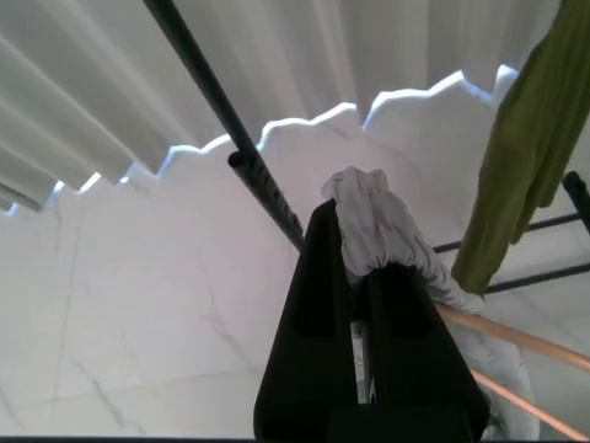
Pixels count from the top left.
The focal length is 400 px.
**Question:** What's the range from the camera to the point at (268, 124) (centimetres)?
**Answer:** Maybe 147cm.

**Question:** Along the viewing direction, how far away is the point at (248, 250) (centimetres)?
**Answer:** Somewhere near 131cm.

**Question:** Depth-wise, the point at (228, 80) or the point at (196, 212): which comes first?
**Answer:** I'd say the point at (228, 80).

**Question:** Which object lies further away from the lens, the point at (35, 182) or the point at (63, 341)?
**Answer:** The point at (35, 182), I'd say.

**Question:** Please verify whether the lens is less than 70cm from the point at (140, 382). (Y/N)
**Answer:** N

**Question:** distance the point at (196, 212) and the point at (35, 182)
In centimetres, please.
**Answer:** Around 68cm, point to point.

